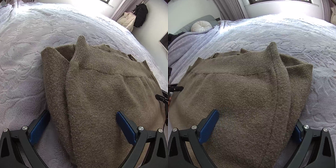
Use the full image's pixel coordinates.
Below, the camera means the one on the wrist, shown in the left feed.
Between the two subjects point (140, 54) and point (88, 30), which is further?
point (140, 54)

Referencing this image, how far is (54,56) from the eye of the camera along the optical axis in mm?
103

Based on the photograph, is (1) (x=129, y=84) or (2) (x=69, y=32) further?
(2) (x=69, y=32)

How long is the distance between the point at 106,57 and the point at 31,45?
0.534 ft

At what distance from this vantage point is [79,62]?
0.395 feet

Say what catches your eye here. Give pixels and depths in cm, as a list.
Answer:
- sweater [101, 97]: 10.7 cm

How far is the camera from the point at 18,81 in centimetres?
8.7

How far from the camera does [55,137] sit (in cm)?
7.3

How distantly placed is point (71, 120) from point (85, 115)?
0.02 m

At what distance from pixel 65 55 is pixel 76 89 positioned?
0.234 feet

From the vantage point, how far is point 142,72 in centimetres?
21.9

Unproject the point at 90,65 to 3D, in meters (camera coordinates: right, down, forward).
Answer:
(0.010, -0.031, 0.128)

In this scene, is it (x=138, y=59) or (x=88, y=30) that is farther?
(x=138, y=59)

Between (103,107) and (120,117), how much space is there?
0.090ft

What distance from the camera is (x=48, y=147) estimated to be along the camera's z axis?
2.47 inches

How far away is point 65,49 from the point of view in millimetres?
132

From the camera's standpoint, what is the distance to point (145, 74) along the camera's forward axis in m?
0.23

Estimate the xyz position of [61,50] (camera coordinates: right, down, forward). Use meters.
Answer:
(-0.039, -0.059, 0.129)
